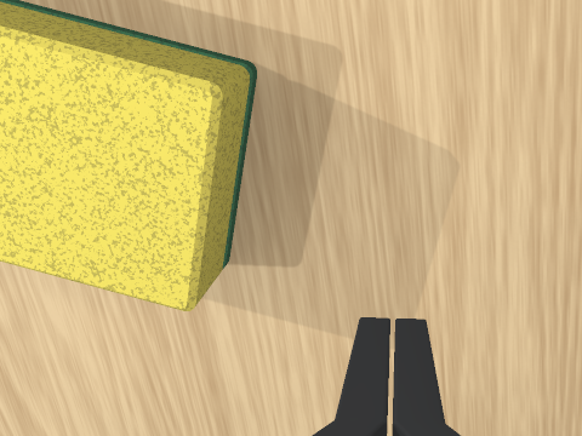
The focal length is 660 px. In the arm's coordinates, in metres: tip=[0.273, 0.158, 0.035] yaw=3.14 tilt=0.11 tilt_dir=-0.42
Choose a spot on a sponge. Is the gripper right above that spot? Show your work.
Sponge: at (119, 154)
Spot straight below the gripper: (428, 170)
Offset right in the image ≈ -0.080 m
Offset up in the image ≈ 0.011 m
Image right, in the arm's axes = (cos(yaw), sin(yaw)) = (cos(3.14), sin(3.14)) = (-1.000, 0.002)
Image up, in the arm's axes = (-sin(yaw), cos(yaw)) = (-0.002, -1.000)
Move = offset right × image right + offset up × image up = -0.080 × (-1.000, 0.002) + 0.011 × (-0.002, -1.000) = (0.080, -0.011) m
Target = tip + move = (0.273, 0.158) + (0.080, -0.011) = (0.353, 0.147) m
Distance to move = √(0.080² + (-0.011)²) = 0.081 m
Lined up (within 0.02 m)? 0.081 ≥ 0.02, so no
